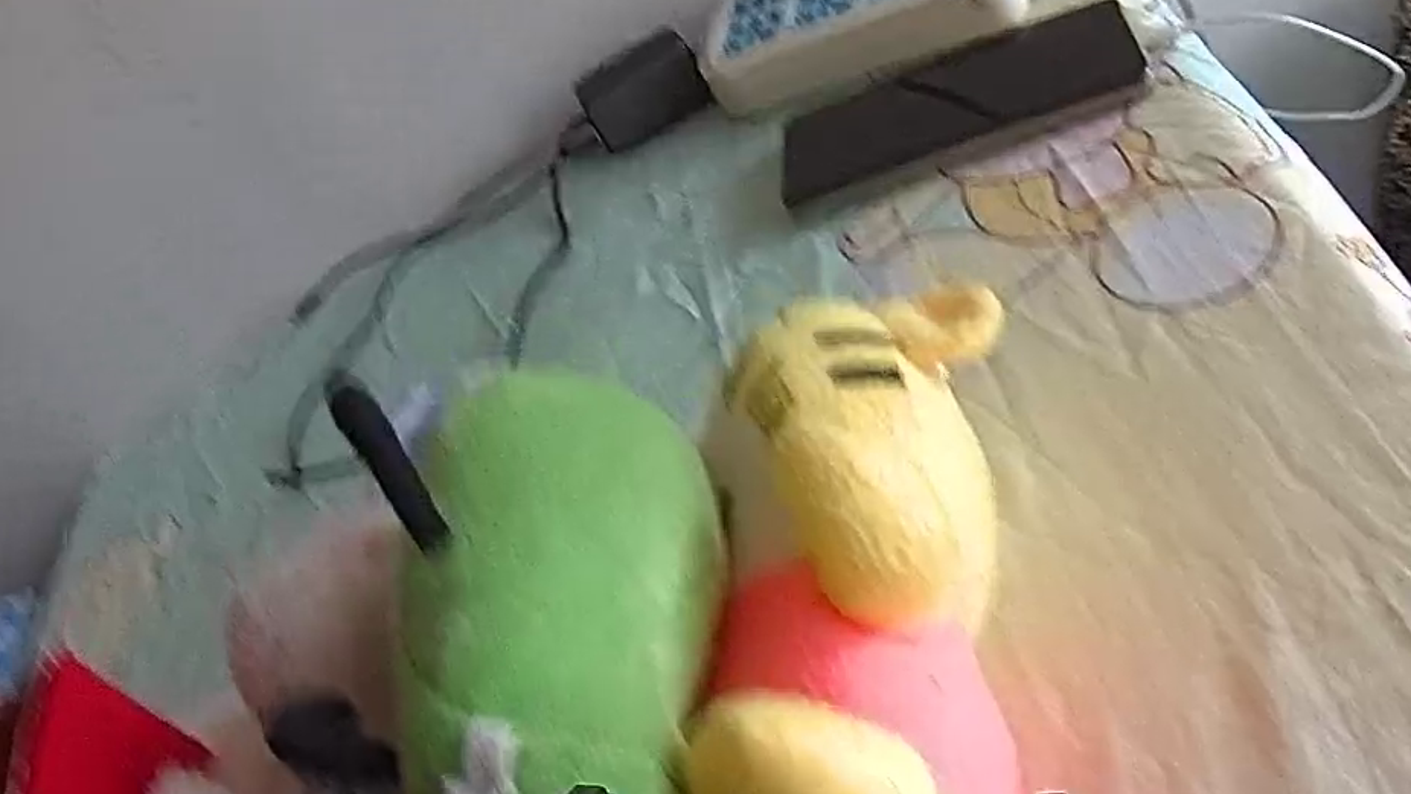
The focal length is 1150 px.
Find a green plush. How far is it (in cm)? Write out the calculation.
Location: (550, 584)
Edge pixels: (398, 620), (704, 667)
Size in pixels = sqrt((704 - 398)^2 + (667 - 620)^2) = 310 px
Physical size ≈ 6.2 cm
Depth = focal length * physical size / size in pixels = 1150 * 6.2 / 310 = 23.0 cm
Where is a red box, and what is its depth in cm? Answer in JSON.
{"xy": [90, 781], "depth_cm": 30.2}
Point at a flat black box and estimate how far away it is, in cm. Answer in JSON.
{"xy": [959, 101], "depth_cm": 46.4}
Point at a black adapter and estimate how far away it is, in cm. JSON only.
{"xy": [642, 86], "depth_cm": 56.8}
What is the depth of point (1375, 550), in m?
0.28
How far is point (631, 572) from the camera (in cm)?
22.4
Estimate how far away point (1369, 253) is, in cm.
33.9
